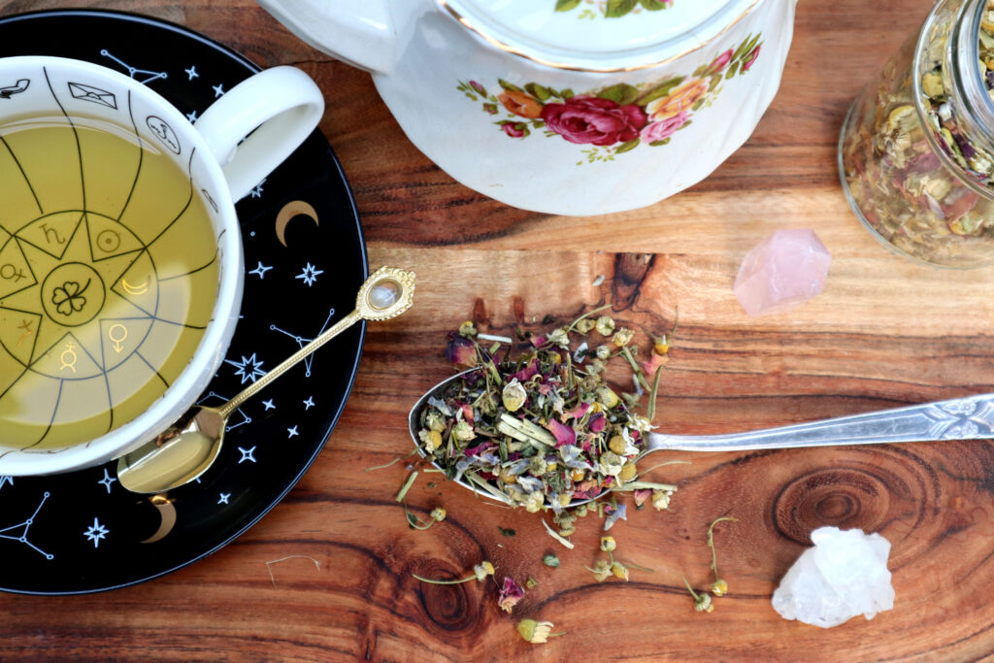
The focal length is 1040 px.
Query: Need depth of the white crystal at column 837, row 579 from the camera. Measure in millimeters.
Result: ~272 mm
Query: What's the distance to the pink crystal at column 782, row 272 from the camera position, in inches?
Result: ~11 in
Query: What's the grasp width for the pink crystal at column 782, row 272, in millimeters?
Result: ~20 mm
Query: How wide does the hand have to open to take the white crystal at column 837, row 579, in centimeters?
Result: ~3 cm
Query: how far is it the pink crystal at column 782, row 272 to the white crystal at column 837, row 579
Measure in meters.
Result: ~0.08 m
